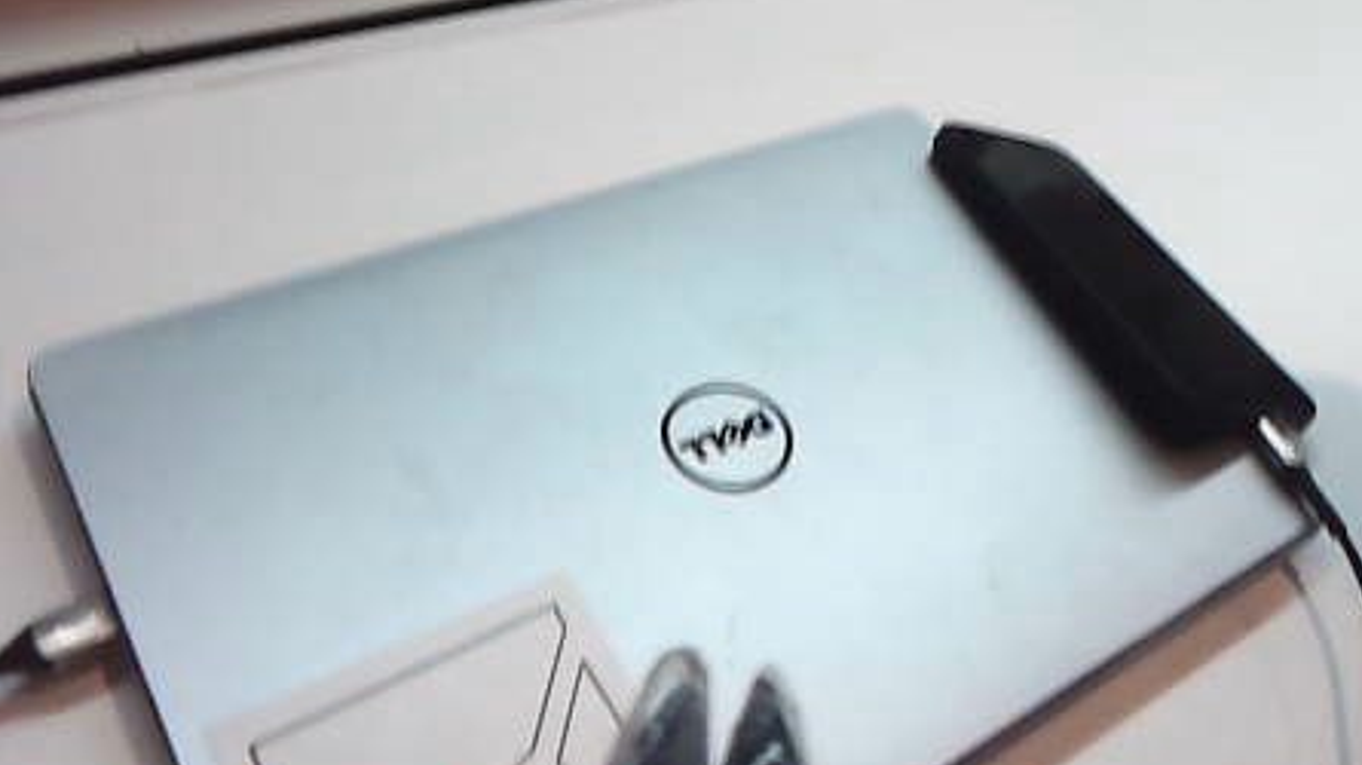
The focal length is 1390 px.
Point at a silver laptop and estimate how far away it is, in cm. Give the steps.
Position in the image: (433, 426)
Edge pixels: (144, 678), (1112, 402)
Size in the image = sqrt((1112 - 144)^2 + (678 - 402)^2) = 1007 px
Actual size: about 28.8 cm
Distance from the camera = focal length * actual size / size in the image = 1390 * 28.8 / 1007 = 39.8 cm
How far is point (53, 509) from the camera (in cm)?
37.5
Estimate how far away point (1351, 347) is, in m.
0.538
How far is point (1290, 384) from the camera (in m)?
0.480
